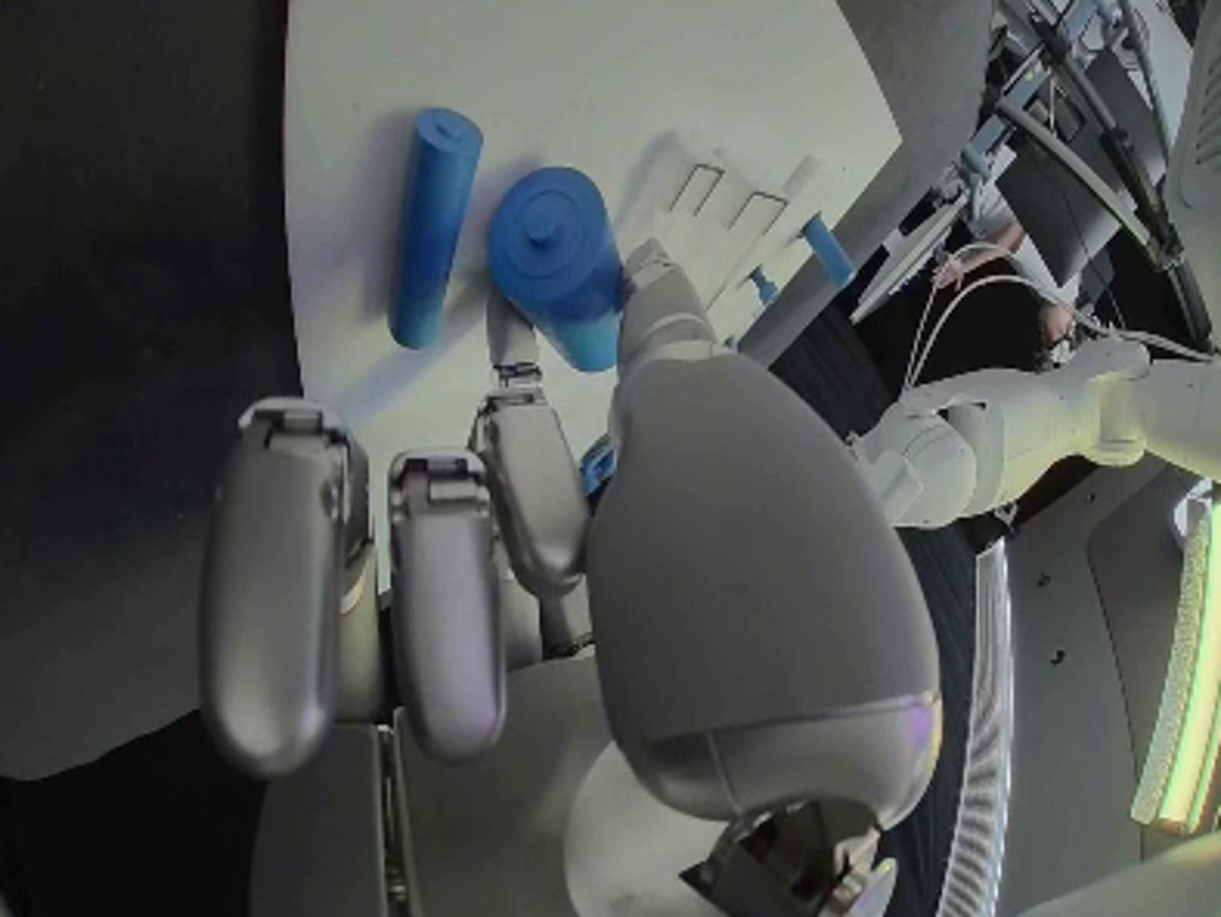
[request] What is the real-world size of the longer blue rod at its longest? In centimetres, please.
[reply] roughly 5.0 centimeters
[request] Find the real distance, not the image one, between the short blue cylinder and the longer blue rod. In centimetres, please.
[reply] roughly 3.3 centimeters
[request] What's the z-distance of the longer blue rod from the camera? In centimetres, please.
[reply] roughly 8.1 centimeters
